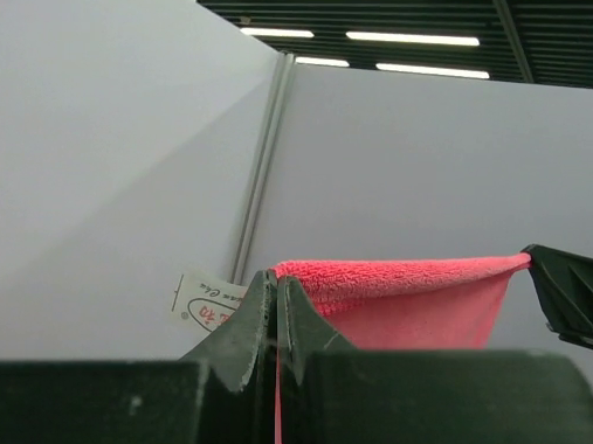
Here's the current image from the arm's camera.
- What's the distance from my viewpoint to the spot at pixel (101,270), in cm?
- About 74.7 cm.
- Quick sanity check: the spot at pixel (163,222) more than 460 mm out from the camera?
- Yes.
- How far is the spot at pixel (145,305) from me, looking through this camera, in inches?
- About 33.3 in.
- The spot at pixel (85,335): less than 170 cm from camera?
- Yes.
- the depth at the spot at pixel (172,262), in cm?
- About 87.7 cm.
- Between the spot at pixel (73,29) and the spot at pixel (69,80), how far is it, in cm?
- About 6.7 cm.
